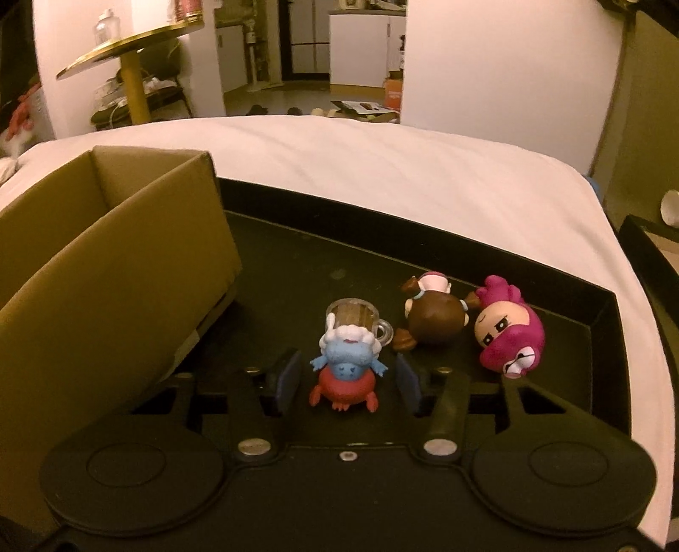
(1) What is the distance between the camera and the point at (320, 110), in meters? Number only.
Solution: 1.592
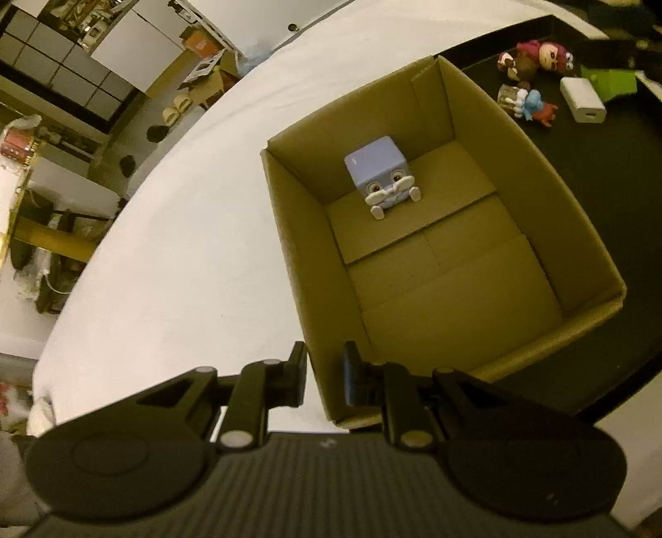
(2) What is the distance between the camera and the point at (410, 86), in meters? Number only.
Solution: 0.179
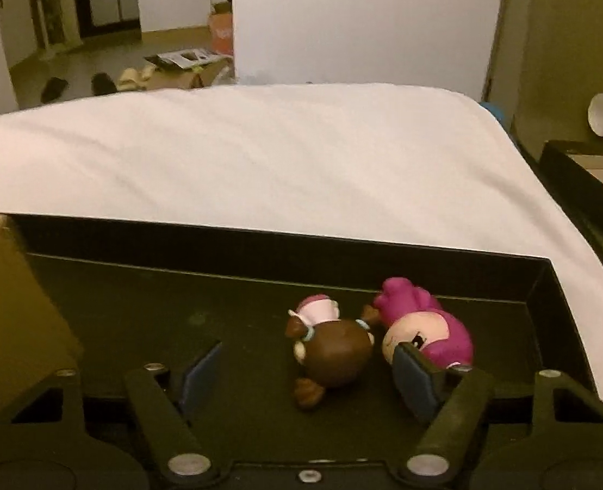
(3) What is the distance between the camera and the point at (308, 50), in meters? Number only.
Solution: 1.177
